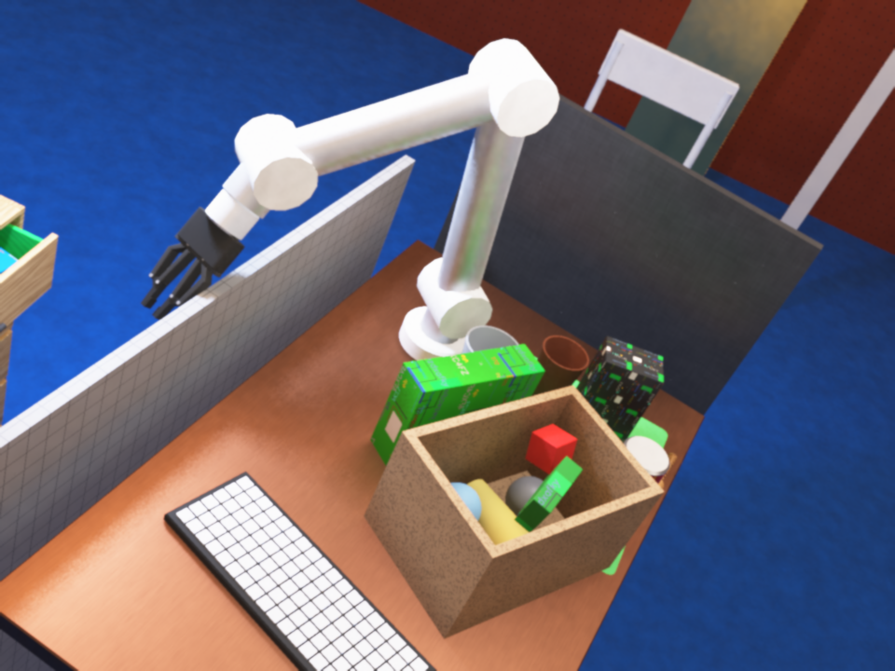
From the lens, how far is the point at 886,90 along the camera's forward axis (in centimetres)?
330.6

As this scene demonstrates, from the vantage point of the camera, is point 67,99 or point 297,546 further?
point 67,99

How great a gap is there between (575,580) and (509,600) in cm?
13.7

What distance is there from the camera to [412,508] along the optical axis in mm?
1313

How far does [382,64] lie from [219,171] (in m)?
1.250

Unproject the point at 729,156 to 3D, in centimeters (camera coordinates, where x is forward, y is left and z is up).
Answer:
(480.4, -128.4, 81.7)

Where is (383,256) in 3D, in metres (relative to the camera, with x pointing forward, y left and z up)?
(3.489, 0.211, 0.260)

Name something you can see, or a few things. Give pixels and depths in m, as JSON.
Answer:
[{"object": "cup", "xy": [564, 358], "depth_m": 1.692}, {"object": "keyboard", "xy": [289, 582], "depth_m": 1.270}]

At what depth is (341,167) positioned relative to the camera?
1.416 meters

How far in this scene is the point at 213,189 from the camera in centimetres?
344.3

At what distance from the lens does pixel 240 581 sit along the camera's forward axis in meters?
1.249

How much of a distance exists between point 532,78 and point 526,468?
569 millimetres

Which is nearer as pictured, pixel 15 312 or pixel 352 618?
pixel 352 618

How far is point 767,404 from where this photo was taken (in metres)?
3.608

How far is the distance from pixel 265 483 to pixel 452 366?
295 millimetres

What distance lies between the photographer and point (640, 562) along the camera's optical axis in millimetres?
2853

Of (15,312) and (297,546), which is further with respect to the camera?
(15,312)

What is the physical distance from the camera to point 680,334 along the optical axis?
1.960 meters
